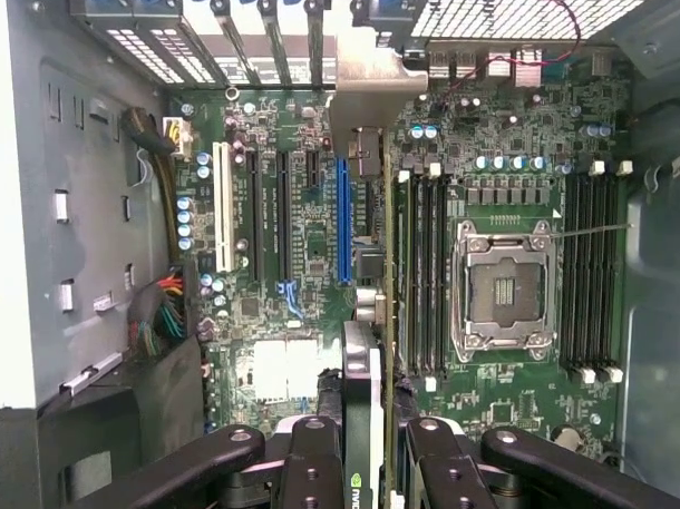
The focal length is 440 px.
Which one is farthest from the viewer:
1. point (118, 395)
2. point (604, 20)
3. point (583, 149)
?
point (583, 149)

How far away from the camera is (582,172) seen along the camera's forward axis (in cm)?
30.2

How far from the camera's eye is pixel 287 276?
1.008ft

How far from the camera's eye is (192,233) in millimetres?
302

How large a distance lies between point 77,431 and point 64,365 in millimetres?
28

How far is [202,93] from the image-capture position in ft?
0.97

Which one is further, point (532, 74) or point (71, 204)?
point (532, 74)

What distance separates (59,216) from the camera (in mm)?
182

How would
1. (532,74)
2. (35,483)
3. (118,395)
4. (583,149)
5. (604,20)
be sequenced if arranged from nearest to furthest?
(35,483) < (118,395) < (604,20) < (532,74) < (583,149)

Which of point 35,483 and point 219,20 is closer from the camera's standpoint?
point 35,483

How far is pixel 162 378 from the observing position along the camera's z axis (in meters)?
0.23

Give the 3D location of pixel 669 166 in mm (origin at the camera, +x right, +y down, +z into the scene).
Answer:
(212, -57, 278)

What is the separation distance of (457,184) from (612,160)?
114mm

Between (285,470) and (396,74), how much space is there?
0.329 ft

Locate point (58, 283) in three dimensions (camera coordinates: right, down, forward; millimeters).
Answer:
(-117, 12, 182)

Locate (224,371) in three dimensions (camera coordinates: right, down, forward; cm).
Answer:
(-8.2, 8.4, 31.3)

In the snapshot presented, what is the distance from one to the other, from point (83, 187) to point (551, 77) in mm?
299

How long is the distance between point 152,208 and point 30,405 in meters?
0.14

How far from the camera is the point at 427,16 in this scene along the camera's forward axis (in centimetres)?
23.6

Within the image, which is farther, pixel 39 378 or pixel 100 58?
pixel 100 58

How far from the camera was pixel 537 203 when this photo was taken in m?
0.31

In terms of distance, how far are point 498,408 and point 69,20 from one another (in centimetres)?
34.8

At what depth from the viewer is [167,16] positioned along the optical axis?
0.19 meters
